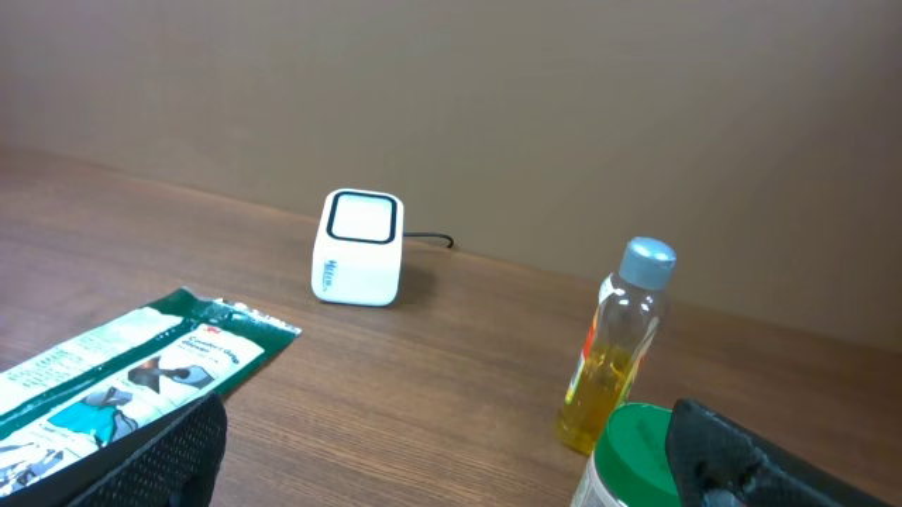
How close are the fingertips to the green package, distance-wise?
13.7in
